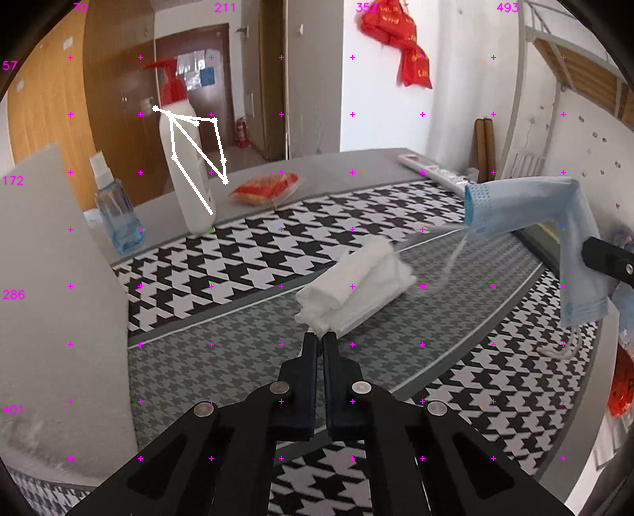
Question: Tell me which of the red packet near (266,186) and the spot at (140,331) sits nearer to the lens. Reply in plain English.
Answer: the spot at (140,331)

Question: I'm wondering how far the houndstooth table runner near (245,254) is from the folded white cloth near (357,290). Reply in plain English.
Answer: Looks like 126 millimetres.

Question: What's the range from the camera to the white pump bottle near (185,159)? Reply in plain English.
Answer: Somewhere near 188 millimetres.

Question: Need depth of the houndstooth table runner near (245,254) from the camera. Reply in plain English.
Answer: Estimated at 222 millimetres.

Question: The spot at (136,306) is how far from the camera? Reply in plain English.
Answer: Roughly 176 millimetres from the viewpoint.

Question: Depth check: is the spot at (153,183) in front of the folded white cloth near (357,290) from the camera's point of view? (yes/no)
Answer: no

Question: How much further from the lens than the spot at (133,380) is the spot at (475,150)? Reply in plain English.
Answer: About 1529 millimetres.

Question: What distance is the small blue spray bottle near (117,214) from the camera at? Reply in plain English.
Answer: It's 205 millimetres away.

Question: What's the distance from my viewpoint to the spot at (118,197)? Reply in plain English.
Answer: Around 197 millimetres.

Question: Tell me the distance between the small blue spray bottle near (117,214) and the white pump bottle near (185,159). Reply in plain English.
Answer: ~114 millimetres

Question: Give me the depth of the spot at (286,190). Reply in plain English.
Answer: Approximately 280 millimetres.

